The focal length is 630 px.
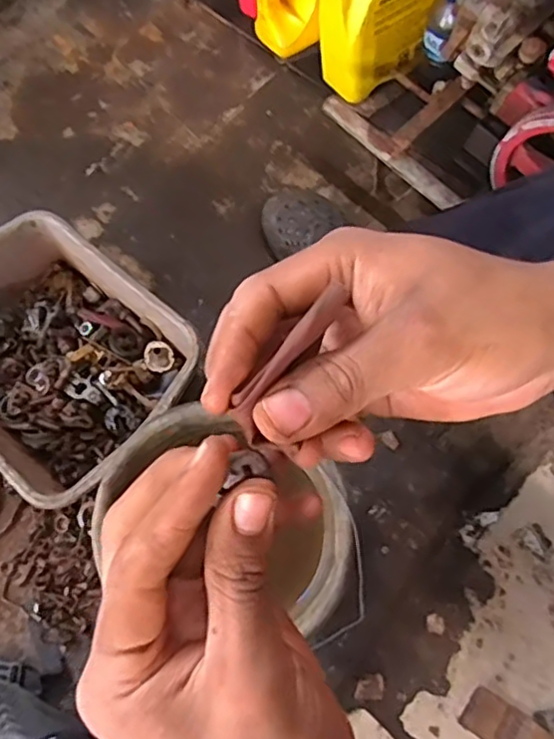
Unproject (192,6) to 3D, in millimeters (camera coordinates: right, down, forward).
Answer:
(-145, -623, 1017)

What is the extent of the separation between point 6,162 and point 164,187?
261 millimetres

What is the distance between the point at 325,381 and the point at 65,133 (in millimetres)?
926

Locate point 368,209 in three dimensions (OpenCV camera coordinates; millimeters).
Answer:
(134, -237, 911)

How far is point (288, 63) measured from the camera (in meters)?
0.97

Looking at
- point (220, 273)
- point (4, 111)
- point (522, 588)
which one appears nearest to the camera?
point (522, 588)

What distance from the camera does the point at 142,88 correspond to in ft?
3.23

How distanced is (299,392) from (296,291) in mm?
41

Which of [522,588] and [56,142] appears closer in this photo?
[522,588]

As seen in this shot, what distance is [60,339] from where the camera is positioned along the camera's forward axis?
0.81 m

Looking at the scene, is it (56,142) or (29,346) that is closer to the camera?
(29,346)

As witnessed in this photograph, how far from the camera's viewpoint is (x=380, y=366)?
0.21 m

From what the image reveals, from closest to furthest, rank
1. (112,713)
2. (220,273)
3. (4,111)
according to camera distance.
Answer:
(112,713)
(220,273)
(4,111)

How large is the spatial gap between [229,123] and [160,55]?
0.601 feet

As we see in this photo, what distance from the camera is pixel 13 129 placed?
0.98 metres

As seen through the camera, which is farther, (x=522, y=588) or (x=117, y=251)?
(x=117, y=251)

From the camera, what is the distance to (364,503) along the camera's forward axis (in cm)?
78.2

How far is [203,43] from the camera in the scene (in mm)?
1001

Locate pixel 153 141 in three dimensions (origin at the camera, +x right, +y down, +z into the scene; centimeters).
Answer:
(-19.4, -36.0, 95.9)

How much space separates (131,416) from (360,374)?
621 millimetres

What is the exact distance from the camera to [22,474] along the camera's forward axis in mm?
722

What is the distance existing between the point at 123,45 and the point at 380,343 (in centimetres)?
100.1

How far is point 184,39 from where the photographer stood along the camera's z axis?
3.295ft
